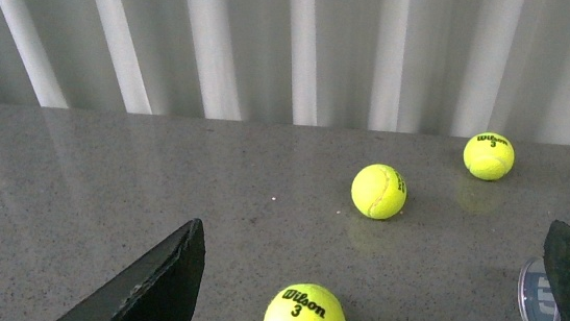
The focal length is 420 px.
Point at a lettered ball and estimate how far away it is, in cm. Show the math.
Location: (490, 151)
Edge pixels: (463, 156), (514, 156)
Size in the image = 514 - 463 = 51 px
Real size ≈ 6.8 cm
Distance = focal length × real size / size in the image = 420 × 6.8 / 51 = 56.0 cm
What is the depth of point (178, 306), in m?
0.085
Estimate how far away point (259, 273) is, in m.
0.431
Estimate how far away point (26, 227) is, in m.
0.470
